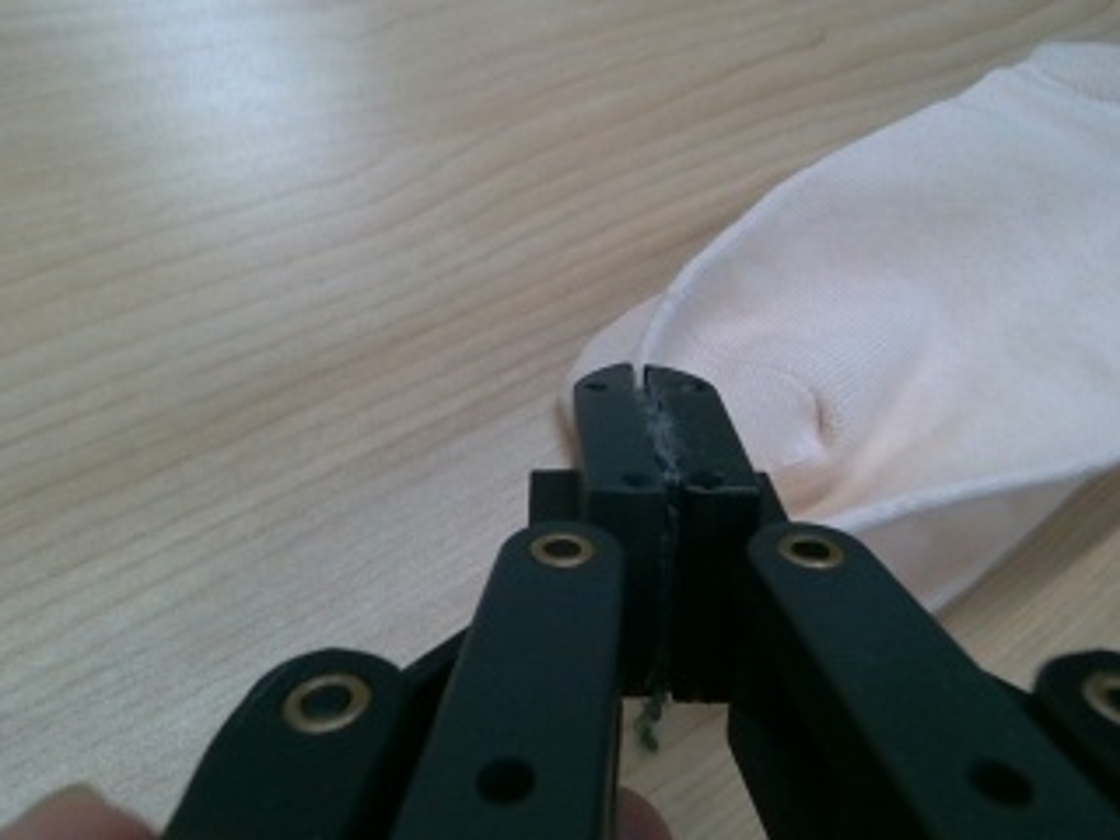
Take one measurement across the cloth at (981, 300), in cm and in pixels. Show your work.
True size ≈ 8.6 cm
Opposite edges: (872, 137), (1095, 472)
Size in pixels = √((1095 − 872)² + (472 − 137)²) = 402 px
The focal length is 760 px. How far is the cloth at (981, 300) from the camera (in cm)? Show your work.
Depth = focal length × true size / size in pixels = 760 × 8.6 / 402 = 16.3 cm
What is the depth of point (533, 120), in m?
0.199
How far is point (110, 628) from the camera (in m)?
0.117
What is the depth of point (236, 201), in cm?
16.8
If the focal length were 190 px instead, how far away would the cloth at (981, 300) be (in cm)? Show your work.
Depth = focal length × true size / size in pixels = 190 × 8.6 / 402 = 4.1 cm
